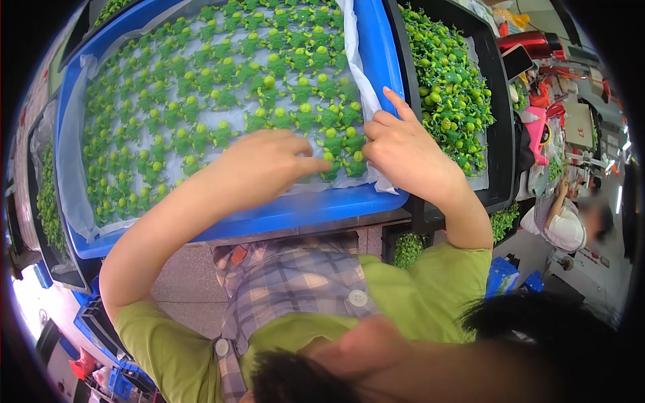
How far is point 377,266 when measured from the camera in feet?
1.003

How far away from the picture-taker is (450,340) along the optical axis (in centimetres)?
16.5

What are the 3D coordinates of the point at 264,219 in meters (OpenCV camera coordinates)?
(-0.065, 0.010, 0.229)

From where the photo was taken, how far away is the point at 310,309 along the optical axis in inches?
7.95

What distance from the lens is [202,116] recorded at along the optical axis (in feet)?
0.803

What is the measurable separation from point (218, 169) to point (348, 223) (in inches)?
9.58

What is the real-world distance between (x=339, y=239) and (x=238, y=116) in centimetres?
31.1

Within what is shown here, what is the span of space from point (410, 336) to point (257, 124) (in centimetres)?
32.8

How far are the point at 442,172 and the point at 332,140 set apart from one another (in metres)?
0.160

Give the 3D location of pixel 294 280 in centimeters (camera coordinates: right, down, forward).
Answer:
(-3.6, 9.1, 26.1)

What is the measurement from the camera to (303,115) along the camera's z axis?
262 mm

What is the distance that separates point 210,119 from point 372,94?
228 millimetres

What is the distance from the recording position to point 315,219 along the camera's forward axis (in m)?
0.234

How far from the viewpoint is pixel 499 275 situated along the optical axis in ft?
4.515

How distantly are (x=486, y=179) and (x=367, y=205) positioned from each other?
1.214 ft

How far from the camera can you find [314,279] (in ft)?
0.846

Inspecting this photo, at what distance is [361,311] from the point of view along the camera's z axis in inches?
8.68

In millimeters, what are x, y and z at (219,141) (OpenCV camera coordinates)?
(-139, -95, 246)
